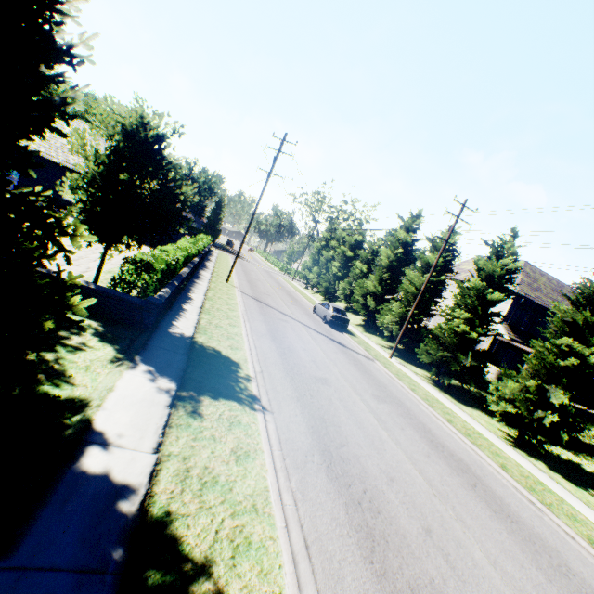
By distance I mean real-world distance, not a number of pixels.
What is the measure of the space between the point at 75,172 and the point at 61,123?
6629mm

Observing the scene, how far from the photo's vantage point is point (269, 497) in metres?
4.93

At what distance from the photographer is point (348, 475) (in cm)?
655

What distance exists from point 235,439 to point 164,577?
8.89ft

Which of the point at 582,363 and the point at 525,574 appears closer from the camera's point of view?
the point at 525,574

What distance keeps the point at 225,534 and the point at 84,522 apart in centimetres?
171

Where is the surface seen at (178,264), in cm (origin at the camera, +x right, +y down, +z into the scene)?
(-668, -181, 1677)

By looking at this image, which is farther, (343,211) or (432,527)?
(343,211)

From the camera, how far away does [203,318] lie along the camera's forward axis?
1245 centimetres

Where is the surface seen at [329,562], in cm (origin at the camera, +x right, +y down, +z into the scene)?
(47, 393, 439)

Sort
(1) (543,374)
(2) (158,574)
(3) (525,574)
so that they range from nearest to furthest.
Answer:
1. (2) (158,574)
2. (3) (525,574)
3. (1) (543,374)

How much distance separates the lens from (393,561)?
4.88 meters

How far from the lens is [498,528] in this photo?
275 inches

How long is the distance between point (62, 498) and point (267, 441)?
11.8 ft

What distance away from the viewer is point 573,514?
9109 millimetres

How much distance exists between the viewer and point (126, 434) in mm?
4969

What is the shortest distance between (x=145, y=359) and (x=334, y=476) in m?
5.27

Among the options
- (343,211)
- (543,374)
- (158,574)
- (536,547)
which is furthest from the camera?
(343,211)

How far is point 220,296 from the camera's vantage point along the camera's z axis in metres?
17.8

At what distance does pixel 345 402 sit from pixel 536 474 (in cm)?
788

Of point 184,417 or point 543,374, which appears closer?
point 184,417

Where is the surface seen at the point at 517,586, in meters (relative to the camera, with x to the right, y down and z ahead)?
(4.06, 5.33, 5.47)

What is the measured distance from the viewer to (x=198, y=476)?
15.6 ft
